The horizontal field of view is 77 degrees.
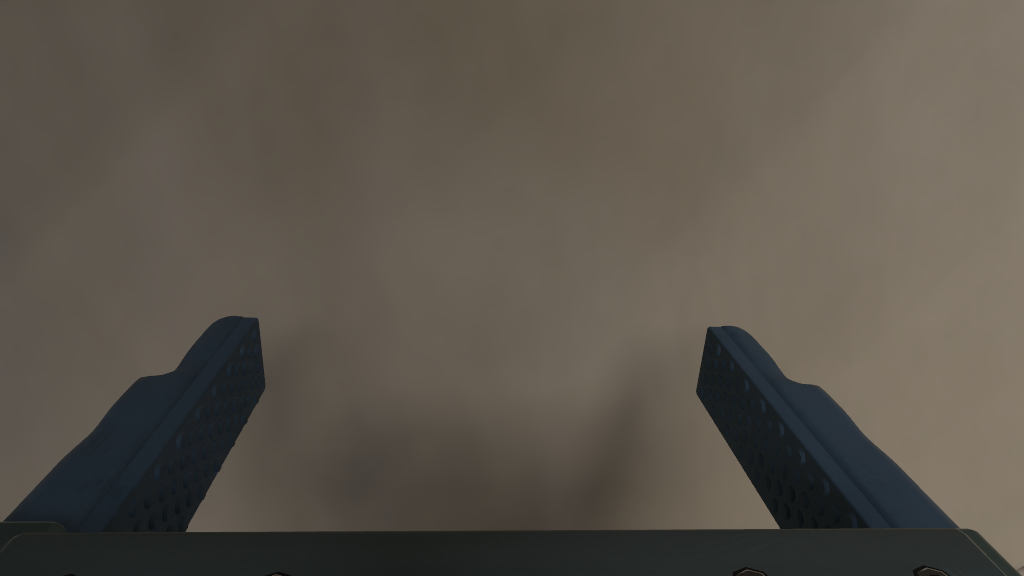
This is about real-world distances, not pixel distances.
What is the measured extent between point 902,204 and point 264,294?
0.212 metres

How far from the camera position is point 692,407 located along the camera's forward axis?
23.4 cm

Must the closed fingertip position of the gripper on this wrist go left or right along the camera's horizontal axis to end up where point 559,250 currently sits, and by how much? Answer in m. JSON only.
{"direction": "right", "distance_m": 0.022}

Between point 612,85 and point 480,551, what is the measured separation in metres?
0.156

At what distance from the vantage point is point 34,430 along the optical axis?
22.2cm

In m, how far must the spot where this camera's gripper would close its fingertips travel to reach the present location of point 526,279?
0.056

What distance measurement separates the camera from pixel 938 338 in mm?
231

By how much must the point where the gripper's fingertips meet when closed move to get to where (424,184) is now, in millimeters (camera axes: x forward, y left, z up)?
(38, 21, 50)

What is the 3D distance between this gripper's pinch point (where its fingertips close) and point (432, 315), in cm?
5.8

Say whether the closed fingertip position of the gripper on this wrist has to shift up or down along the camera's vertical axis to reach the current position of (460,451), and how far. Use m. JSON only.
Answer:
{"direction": "down", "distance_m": 0.043}

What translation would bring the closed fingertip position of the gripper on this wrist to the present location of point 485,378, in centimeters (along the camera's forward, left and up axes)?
(6.2, 0.3, -1.4)

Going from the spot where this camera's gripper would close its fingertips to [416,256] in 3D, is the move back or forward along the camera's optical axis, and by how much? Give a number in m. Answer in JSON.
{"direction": "forward", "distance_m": 0.046}

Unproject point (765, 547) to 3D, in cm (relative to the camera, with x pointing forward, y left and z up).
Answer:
(7.4, -2.9, -3.0)

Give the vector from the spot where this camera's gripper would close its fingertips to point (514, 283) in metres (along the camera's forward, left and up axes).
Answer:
(0.051, -0.007, 0.019)

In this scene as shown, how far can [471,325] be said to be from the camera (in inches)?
8.59

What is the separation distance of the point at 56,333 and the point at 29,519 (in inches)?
5.81

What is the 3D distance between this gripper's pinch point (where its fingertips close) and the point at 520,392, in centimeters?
6.9

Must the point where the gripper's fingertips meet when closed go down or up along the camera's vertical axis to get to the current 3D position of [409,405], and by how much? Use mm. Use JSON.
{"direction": "down", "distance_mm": 24}

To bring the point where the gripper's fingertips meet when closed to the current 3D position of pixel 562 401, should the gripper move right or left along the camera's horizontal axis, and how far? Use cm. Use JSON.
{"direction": "right", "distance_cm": 2.4}

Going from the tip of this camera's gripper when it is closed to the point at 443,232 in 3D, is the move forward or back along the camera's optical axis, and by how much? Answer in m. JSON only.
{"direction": "forward", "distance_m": 0.044}
